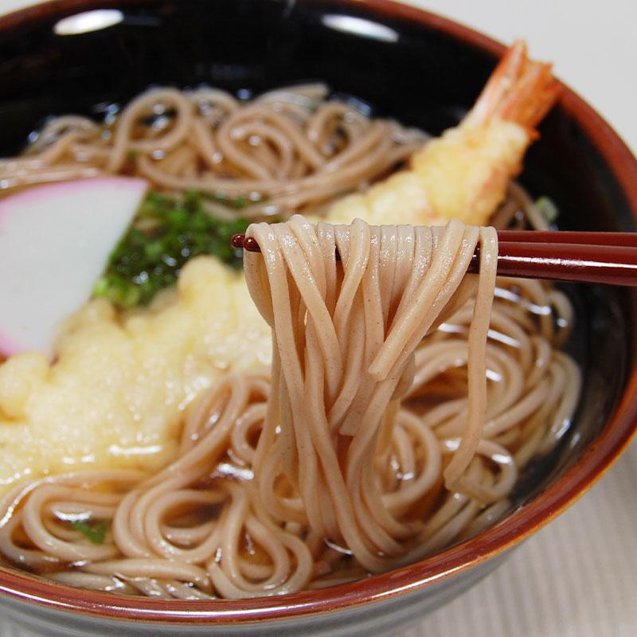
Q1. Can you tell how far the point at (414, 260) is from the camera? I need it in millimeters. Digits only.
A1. 246

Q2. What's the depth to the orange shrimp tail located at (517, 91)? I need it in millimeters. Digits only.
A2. 338

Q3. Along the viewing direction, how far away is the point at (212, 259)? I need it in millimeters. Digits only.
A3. 334

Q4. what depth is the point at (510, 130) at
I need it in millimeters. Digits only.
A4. 342

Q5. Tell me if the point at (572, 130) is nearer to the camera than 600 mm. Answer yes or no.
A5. Yes

